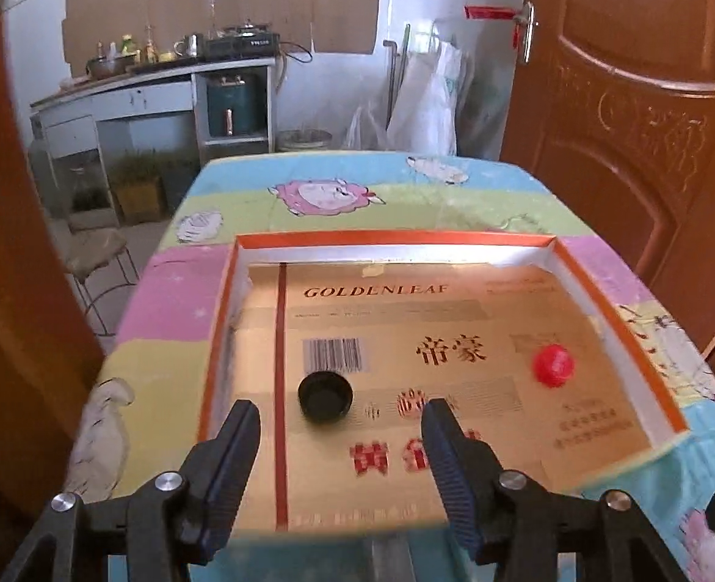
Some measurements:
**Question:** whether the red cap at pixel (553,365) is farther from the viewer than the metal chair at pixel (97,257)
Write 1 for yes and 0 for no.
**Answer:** 0

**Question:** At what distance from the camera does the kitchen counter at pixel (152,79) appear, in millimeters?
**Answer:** about 1228 millimeters

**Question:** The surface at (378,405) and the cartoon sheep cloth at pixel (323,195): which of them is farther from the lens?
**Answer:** the cartoon sheep cloth at pixel (323,195)

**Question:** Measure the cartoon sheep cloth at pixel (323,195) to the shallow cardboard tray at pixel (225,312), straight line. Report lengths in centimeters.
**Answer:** about 24.2 centimeters

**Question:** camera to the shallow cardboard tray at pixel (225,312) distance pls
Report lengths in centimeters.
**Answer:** about 23.5 centimeters

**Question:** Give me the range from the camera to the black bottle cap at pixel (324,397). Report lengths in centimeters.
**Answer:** about 19.8 centimeters

